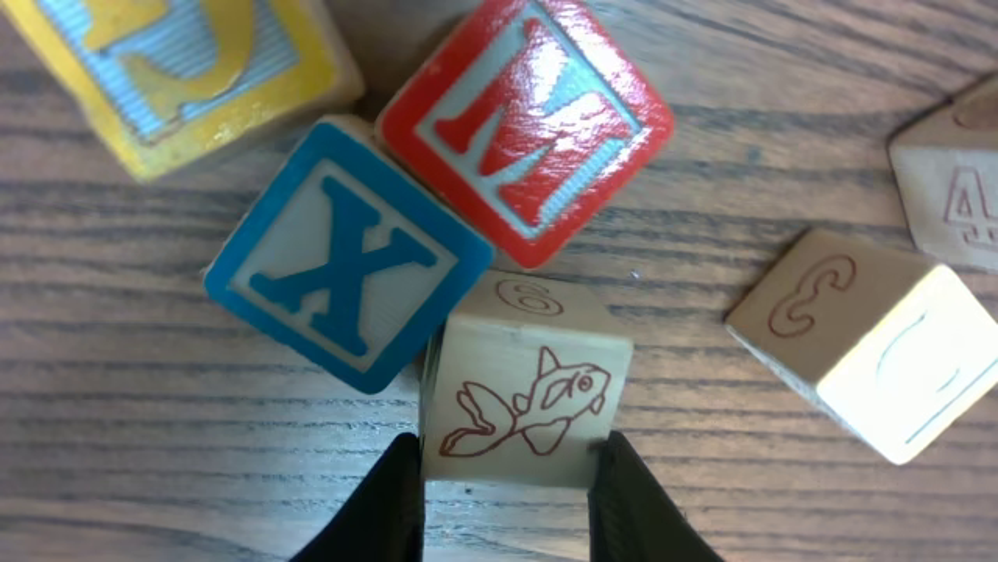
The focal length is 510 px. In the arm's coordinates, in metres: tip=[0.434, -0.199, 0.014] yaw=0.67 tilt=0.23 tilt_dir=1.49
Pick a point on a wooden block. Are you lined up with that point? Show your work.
Wooden block: pixel (864, 322)
Where the gripper would land: (495, 461)
Offset right in the picture ≈ 0.063 m
Offset up in the picture ≈ 0.029 m
Picture right, in the arm's axes = (cos(yaw), sin(yaw)) = (cos(0.67), sin(0.67)) = (0.784, 0.621)
Picture up, in the arm's axes = (-sin(yaw), cos(yaw)) = (-0.621, 0.784)
Move = offset right * picture right + offset up * picture up = 0.063 * (0.784, 0.621) + 0.029 * (-0.621, 0.784) = (0.031, 0.062) m
New position = tip + move = (0.434, -0.199) + (0.031, 0.062) = (0.465, -0.137) m
Distance to move = sqrt(0.031^2 + 0.062^2) = 0.069 m
Lined up (within 0.02 m)? 0.069 >= 0.02, so no
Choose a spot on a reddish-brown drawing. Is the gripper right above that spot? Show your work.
Reddish-brown drawing: pixel (566, 395)
Where the gripper would land: (495, 461)
Offset right in the picture ≈ 0.010 m
Offset up in the picture ≈ 0.019 m
Picture right, in the arm's axes = (cos(yaw), sin(yaw)) = (cos(0.67), sin(0.67)) = (0.784, 0.621)
Picture up, in the arm's axes = (-sin(yaw), cos(yaw)) = (-0.621, 0.784)
Move = offset right * picture right + offset up * picture up = 0.010 * (0.784, 0.621) + 0.019 * (-0.621, 0.784) = (-0.004, 0.021) m
New position = tip + move = (0.434, -0.199) + (-0.004, 0.021) = (0.430, -0.178) m
Distance to move = sqrt((-0.004)^2 + 0.021^2) = 0.021 m
Lined up (within 0.02 m)? 0.021 >= 0.02, so no
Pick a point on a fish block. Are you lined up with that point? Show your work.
Fish block: pixel (527, 358)
Where the gripper would land: (495, 461)
Offset right in the picture ≈ 0.003 m
Offset up in the picture ≈ 0.027 m
Picture right, in the arm's axes = (cos(yaw), sin(yaw)) = (cos(0.67), sin(0.67)) = (0.784, 0.621)
Picture up, in the arm's axes = (-sin(yaw), cos(yaw)) = (-0.621, 0.784)
Move = offset right * picture right + offset up * picture up = 0.003 * (0.784, 0.621) + 0.027 * (-0.621, 0.784) = (-0.014, 0.023) m
New position = tip + move = (0.434, -0.199) + (-0.014, 0.023) = (0.420, -0.176) m
Distance to move = sqrt((-0.014)^2 + 0.023^2) = 0.027 m
Lined up (within 0.02 m)? 0.027 >= 0.02, so no
